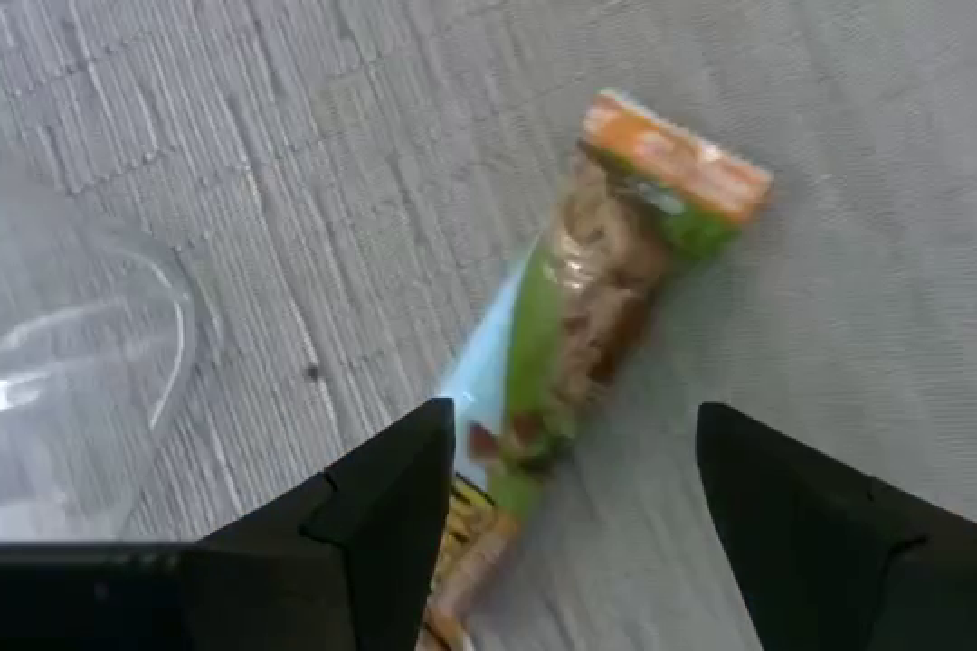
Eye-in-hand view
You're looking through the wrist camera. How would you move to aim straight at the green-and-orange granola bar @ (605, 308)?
You'd go 5 millimetres right and 19 millimetres up.

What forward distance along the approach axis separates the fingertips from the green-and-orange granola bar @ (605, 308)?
Close to 18 millimetres.

